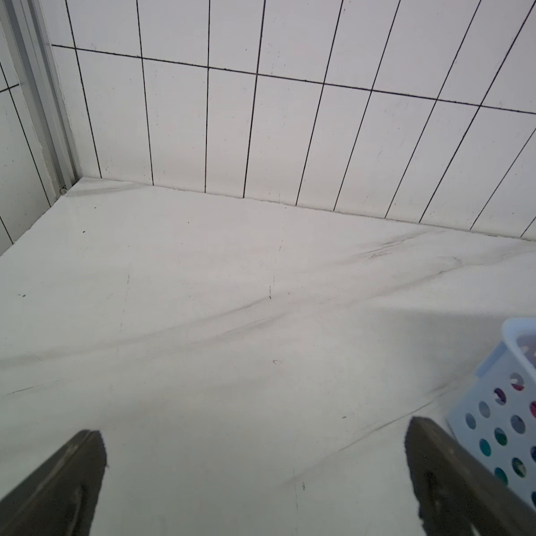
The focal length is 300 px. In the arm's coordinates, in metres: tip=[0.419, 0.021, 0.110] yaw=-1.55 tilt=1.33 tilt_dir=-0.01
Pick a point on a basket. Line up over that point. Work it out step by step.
Basket: pixel (515, 427)
Spot straight below the gripper: (214, 519)
Error right in the picture: about 0.163 m
Error up in the picture: about 0.033 m
Picture right, in the arm's axes = (cos(yaw), sin(yaw)) = (cos(-1.55), sin(-1.55)) = (0.021, -1.000)
Picture up, in the arm's axes = (-sin(yaw), cos(yaw)) = (1.000, 0.021)
Move = error right * picture right + error up * picture up = 0.163 * (0.021, -1.000) + 0.033 * (1.000, 0.021) = (0.036, -0.162) m
Goal = tip + move = (0.419, 0.021) + (0.036, -0.162) = (0.455, -0.141) m
Length of the move = sqrt(0.036^2 + (-0.162)^2) = 0.166 m
Lined up to begin with (within 0.02 m)? 0.166 >= 0.02, so no
